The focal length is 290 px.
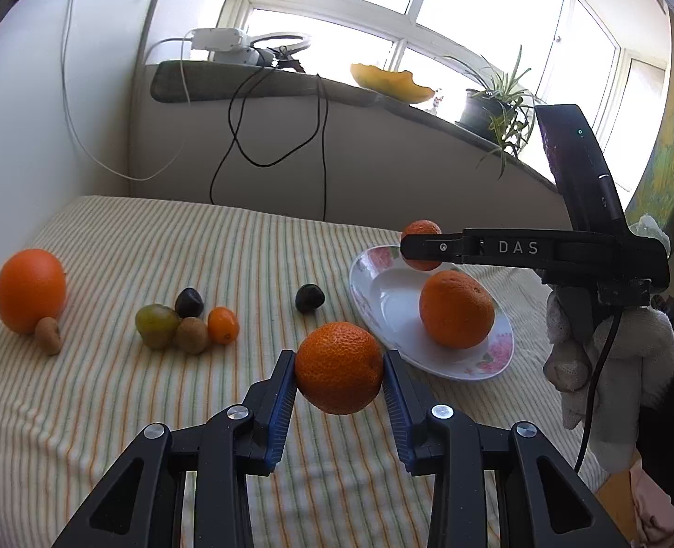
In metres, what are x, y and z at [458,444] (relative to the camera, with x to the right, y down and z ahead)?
(0.030, 0.042, 0.058)

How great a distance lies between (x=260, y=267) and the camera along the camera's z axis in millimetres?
277

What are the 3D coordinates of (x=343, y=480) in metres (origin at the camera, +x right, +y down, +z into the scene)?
(0.004, 0.121, 0.137)

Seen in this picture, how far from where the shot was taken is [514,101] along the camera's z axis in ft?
1.620

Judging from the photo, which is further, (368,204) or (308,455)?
(368,204)

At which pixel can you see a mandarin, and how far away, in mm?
(339, 361), 97 mm

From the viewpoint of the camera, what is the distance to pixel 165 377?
0.518ft

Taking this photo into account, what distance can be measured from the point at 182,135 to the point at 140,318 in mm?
421

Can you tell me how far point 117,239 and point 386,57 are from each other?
130.2 cm

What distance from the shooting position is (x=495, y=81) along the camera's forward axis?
0.544 metres

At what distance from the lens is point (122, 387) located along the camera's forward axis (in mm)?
138

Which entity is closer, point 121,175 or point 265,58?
point 121,175

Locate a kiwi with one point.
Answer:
(49, 334)

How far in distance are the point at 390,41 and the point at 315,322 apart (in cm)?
133.0

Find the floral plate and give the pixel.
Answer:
(375, 309)

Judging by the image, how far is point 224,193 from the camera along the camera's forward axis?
1.707 ft

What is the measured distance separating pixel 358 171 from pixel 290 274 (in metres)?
0.350

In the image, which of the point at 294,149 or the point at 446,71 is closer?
the point at 294,149

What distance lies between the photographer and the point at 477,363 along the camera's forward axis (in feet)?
0.724

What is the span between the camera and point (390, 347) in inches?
7.72
